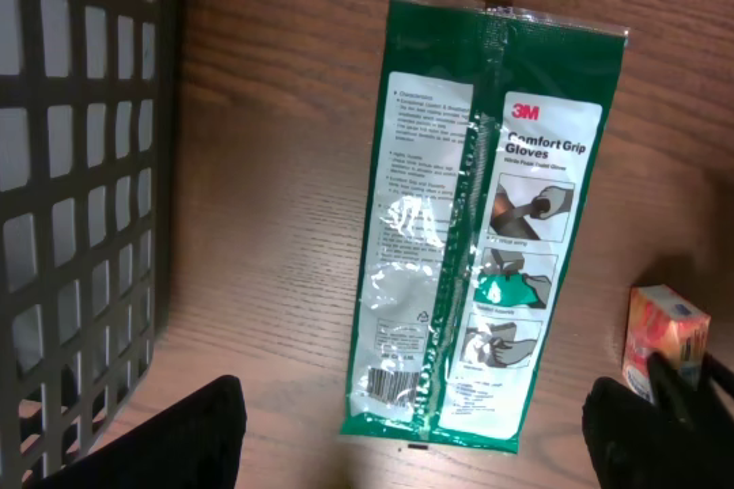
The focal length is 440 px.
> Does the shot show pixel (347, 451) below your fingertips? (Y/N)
Y
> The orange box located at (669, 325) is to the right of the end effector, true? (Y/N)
Y
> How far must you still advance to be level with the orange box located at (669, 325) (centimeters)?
14cm
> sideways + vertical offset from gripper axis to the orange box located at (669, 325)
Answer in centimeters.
15cm right, 8cm down
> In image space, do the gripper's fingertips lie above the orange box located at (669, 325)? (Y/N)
N
